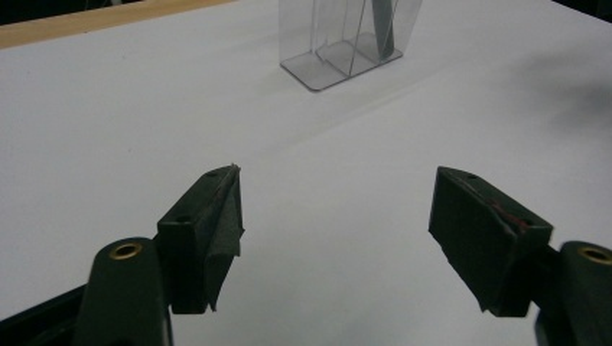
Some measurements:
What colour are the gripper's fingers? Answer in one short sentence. The gripper's fingers are black.
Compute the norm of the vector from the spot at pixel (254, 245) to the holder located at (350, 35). 18.6cm
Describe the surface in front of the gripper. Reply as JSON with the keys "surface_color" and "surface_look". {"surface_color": "white", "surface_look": "flat and smooth"}
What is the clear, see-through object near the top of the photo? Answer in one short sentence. It is a clear plastic holder with something grey standing in it.
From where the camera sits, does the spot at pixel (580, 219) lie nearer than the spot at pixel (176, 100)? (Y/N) Y
